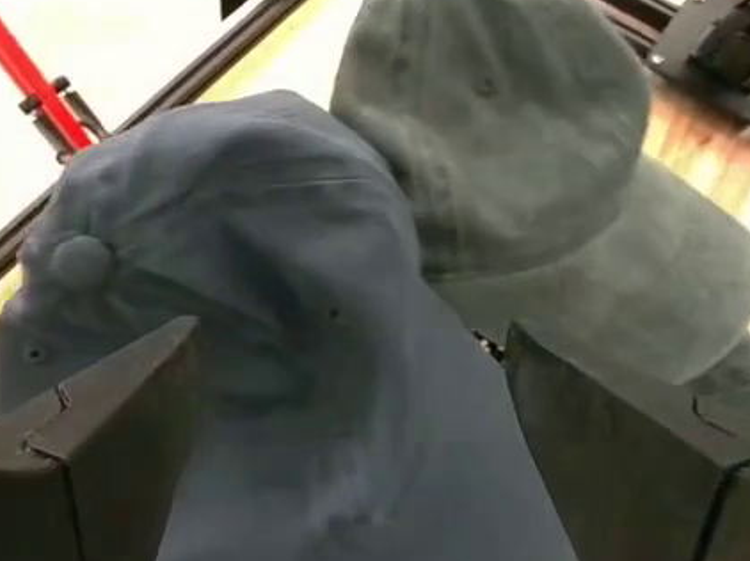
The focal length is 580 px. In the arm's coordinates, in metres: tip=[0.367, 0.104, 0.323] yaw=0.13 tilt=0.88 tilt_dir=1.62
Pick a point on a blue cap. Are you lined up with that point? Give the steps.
Blue cap: at (249, 268)
Going straight down, the gripper lands at: (321, 429)
Gap right in the picture ≈ -0.022 m
Gap up in the picture ≈ 0.035 m
Picture right, in the arm's axes = (cos(yaw), sin(yaw)) = (cos(0.13), sin(0.13)) = (0.992, 0.130)
Picture up, in the arm's axes = (-sin(yaw), cos(yaw)) = (-0.130, 0.992)
Move = gap right × picture right + gap up × picture up = -0.022 × (0.992, 0.130) + 0.035 × (-0.130, 0.992) = (-0.026, 0.032) m
Target = tip + move = (0.367, 0.104) + (-0.026, 0.032) = (0.341, 0.136) m
Length of the move = √((-0.026)² + 0.032²) = 0.041 m
Lined up (within 0.02 m)? 0.041 ≥ 0.02, so no
